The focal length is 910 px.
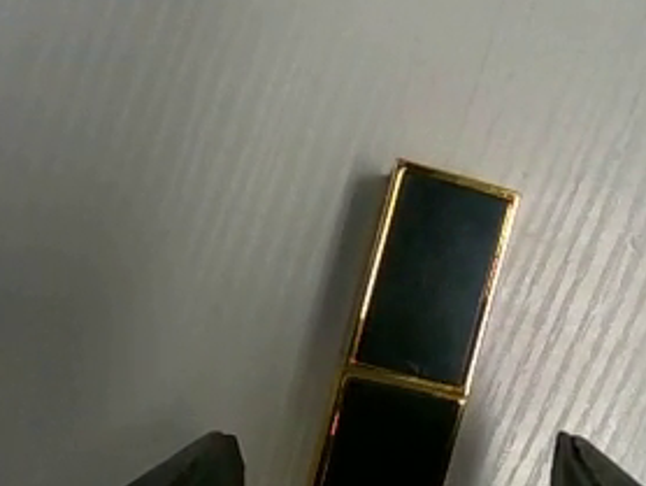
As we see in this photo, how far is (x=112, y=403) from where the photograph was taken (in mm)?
172

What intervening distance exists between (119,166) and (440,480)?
0.268 feet

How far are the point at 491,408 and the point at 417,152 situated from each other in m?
0.051

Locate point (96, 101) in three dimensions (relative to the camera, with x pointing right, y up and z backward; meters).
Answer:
(-0.041, 0.025, -0.176)

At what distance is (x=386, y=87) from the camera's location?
0.177 meters

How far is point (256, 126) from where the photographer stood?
0.176 metres

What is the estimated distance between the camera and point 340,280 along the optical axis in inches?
6.86

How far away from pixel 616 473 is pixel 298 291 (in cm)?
7.4

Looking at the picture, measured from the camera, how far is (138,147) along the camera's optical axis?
0.176 metres

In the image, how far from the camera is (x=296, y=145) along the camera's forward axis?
17.6 centimetres

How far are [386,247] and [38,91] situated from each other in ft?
0.233

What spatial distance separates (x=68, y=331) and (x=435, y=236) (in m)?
0.070

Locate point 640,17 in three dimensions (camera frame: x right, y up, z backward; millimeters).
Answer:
(62, 44, -179)

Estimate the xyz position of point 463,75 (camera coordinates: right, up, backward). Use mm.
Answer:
(27, 32, -177)

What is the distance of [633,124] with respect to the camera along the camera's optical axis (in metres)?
0.177

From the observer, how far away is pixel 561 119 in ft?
0.581

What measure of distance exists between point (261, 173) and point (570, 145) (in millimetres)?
60

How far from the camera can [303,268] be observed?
17.4cm
